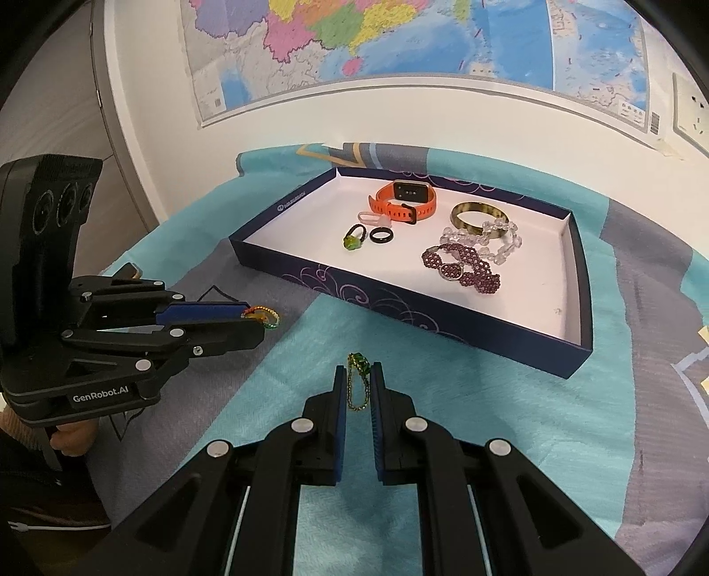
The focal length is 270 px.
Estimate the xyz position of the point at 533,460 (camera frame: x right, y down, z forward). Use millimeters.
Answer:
(93, 80, 103)

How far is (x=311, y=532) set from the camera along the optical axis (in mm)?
96

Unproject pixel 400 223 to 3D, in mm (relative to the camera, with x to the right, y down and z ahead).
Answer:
(45, -84, 262)

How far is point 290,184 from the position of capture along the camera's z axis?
41.6cm

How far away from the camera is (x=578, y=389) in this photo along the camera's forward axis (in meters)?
0.121

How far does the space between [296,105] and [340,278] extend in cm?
40.4

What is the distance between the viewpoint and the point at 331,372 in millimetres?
161

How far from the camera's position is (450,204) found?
0.274 metres

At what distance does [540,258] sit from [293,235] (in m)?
0.246

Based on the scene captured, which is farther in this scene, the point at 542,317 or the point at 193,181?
the point at 193,181

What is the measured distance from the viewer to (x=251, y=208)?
35.5cm

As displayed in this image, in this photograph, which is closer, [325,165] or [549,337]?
[549,337]

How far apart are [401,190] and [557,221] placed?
0.179 metres

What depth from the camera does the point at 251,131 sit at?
1.547 ft

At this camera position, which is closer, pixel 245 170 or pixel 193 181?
pixel 245 170

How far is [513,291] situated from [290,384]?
0.172 metres

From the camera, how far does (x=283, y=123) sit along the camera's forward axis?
42.1 centimetres
